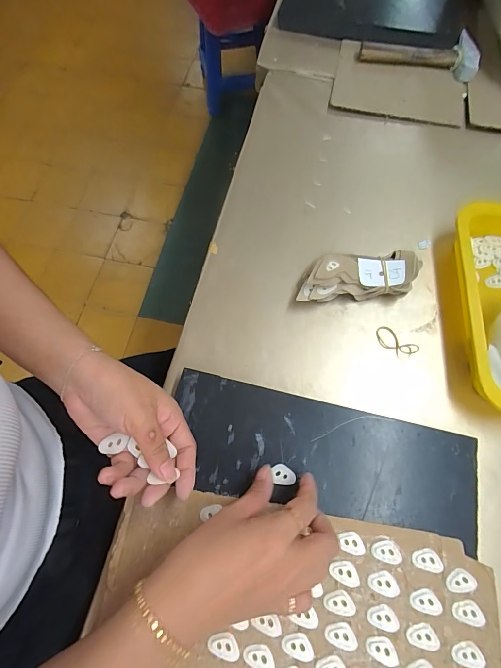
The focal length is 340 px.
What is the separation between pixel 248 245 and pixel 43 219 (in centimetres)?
125.7

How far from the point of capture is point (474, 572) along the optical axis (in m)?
0.294

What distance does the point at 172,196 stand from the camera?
1392 millimetres

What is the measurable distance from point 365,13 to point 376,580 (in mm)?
840

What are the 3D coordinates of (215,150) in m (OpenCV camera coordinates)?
(-0.166, -0.865, 1.616)

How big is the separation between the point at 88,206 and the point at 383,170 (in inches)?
46.84

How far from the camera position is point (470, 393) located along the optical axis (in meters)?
0.378

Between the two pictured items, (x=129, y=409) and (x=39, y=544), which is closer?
(x=129, y=409)

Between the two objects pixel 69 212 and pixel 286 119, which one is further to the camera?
pixel 69 212

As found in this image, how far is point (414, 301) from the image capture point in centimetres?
41.3

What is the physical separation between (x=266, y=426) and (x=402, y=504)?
142mm

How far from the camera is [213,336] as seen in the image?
412mm

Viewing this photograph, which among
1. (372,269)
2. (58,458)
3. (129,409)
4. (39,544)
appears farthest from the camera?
(372,269)

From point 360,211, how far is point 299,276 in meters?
0.130

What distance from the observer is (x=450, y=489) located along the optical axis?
12.60 inches

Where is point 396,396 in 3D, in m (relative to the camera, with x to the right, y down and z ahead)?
(0.162, 0.069, 0.379)

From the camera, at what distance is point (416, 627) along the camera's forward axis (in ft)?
0.913

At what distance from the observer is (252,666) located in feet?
0.888

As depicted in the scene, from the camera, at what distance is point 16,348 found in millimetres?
288

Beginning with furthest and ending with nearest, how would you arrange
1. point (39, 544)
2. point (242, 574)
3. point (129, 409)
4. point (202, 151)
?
point (202, 151) → point (39, 544) → point (129, 409) → point (242, 574)

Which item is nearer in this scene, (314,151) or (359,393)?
(359,393)

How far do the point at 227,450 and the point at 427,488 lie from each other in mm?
192

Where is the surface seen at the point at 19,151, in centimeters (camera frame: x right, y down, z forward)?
(-98.2, -77.4, 145.8)
